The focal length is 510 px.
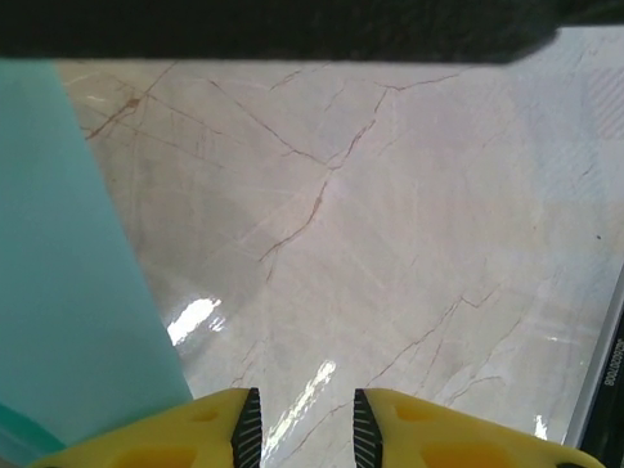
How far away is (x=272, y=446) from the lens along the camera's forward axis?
0.122m

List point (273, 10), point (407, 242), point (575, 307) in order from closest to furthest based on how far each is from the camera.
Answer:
point (273, 10) < point (407, 242) < point (575, 307)

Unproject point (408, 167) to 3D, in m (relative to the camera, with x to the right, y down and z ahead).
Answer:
(0.030, -0.021, 0.159)

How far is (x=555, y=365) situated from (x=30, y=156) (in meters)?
0.284

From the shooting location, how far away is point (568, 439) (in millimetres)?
308

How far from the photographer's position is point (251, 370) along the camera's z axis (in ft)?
0.380

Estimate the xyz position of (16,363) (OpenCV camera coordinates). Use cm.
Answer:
(-4.6, 2.0, 7.7)

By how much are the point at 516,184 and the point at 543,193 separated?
3.7cm

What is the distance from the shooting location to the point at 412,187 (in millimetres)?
162

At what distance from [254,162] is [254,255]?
2.1 cm

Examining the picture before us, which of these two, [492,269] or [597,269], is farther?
[597,269]

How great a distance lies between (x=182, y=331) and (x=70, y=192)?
36 millimetres

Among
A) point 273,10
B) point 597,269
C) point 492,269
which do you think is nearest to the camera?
point 273,10

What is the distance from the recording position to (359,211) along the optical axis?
0.466ft

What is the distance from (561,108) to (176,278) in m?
0.244

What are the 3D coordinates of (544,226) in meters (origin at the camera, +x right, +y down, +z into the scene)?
(0.118, -0.004, 0.256)

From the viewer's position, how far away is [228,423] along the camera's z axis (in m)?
0.074

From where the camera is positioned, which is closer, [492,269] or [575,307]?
[492,269]

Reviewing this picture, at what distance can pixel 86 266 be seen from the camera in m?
0.084

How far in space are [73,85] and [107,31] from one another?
6.3 centimetres

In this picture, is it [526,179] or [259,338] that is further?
[526,179]

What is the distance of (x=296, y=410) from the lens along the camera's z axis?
0.127m

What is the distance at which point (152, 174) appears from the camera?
0.310 ft
